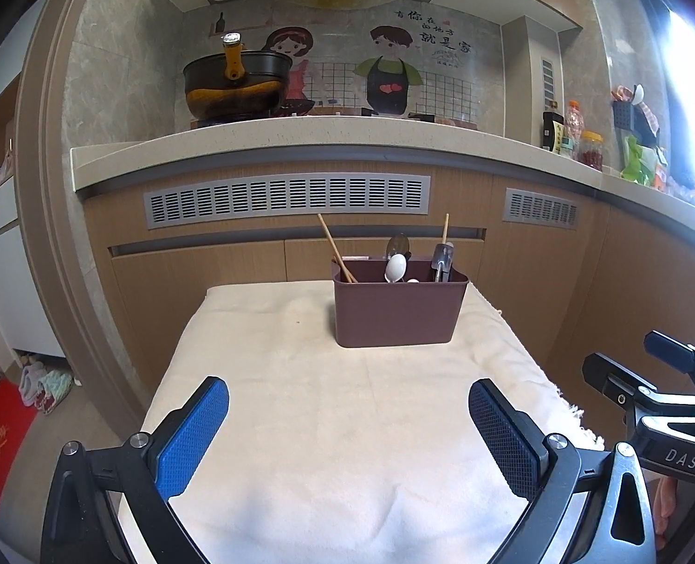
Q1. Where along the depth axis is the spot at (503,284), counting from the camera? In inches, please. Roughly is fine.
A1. 26

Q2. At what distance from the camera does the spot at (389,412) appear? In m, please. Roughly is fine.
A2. 0.30

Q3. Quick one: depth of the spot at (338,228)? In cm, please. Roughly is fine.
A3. 56

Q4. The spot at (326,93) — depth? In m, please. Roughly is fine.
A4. 0.90

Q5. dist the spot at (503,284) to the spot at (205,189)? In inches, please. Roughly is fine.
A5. 28

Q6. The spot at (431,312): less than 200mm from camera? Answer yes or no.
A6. no

